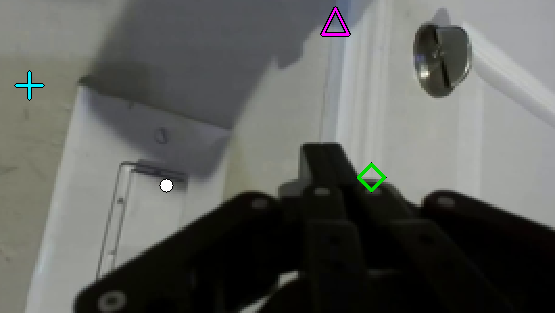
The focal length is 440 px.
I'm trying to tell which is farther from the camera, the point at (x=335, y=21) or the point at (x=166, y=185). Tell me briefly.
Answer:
The point at (x=335, y=21) sits farther back.
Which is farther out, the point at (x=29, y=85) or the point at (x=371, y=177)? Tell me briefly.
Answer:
That's the point at (x=371, y=177).
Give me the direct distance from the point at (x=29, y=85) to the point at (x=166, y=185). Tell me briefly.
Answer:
I'd say 7.0 centimetres.
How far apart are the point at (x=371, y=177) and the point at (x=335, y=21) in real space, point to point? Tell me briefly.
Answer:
Around 10.6 centimetres.
